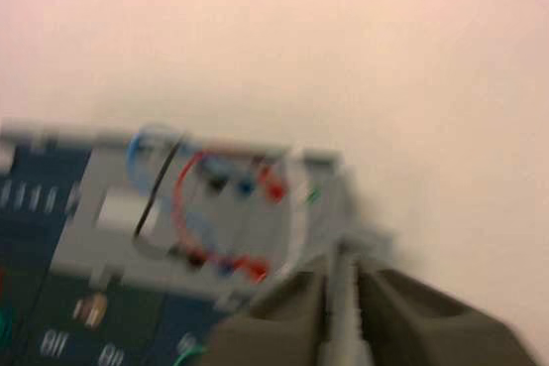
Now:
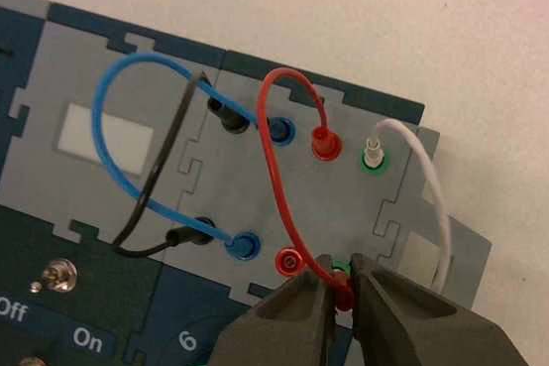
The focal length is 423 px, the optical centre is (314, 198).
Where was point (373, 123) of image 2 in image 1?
[306, 174]
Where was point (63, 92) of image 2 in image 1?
[104, 183]
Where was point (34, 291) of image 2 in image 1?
[74, 319]
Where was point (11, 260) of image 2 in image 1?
[59, 302]
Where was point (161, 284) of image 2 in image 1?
[167, 302]
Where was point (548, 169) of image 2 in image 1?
[455, 207]
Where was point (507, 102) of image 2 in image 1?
[417, 165]
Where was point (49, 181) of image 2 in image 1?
[90, 242]
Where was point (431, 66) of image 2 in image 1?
[360, 149]
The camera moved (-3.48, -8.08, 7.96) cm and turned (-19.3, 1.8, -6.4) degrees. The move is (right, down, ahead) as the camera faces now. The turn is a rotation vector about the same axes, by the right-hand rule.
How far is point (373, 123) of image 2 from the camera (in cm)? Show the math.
Match in image 1: (306, 174)
Lens distortion: small
Without the rotation = (306, 174) rotated by (19.3, -1.8, 6.4) degrees = (303, 21)
Disparity in y = 21 − 123 = -102 px
Pixels from centre = 21 − 198 = -177 px
Depth = (focal length × move down − pixels from centre × move ahead) / disparity = (423 × (-8.08) − (-177) × 7.96) / (-102) = (-3417.84 − (-1408.92)) / (-102) = -2008.92 / (-102) = 19.7 cm
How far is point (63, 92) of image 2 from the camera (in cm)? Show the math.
Match in image 1: (104, 183)
Lens distortion: small
Without the rotation = (104, 183) rotated by (19.3, -1.8, 6.4) degrees = (80, 4)
Disparity in y = 4 − 92 = -88 px
Pixels from centre = 4 − 198 = -194 px
Depth = (focal length × move down − pixels from centre × move ahead) / disparity = (423 × (-8.08) − (-194) × 7.96) / (-88) = (-3417.84 − (-1544.24)) / (-88) = -1873.6 / (-88) = 21.3 cm
